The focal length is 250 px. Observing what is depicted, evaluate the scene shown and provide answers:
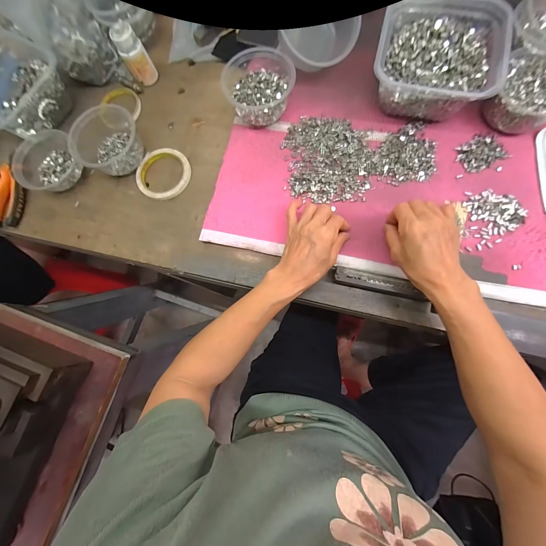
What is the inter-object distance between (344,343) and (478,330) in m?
0.624

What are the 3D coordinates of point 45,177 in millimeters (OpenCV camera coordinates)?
(-416, -174, 459)

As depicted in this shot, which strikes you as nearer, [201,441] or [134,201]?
[201,441]

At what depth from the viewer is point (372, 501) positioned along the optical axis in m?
0.241

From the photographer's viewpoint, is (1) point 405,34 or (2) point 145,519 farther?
(1) point 405,34

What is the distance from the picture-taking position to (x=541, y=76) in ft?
1.211

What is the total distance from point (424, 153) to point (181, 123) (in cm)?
43.5

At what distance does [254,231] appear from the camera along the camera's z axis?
0.413 metres

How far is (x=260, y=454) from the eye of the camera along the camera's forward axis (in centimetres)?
26.0

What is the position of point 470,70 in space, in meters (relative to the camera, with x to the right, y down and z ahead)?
(0.292, -0.300, 0.371)

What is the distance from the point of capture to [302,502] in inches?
8.40

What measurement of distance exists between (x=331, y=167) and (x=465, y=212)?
0.706 feet

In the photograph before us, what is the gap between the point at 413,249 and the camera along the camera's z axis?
29.9 centimetres

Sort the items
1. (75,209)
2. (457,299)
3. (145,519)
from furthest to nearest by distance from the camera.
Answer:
(75,209)
(457,299)
(145,519)

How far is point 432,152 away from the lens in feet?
1.314

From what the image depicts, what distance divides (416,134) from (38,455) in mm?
785

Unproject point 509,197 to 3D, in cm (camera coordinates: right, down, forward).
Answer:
(35.4, -11.3, 37.5)

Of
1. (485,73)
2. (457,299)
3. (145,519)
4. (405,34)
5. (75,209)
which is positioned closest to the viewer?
(145,519)

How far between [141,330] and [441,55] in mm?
1295

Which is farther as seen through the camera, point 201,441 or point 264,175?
point 264,175

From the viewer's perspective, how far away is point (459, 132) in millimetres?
405

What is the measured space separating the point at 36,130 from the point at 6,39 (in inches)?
7.37

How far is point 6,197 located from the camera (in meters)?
0.463
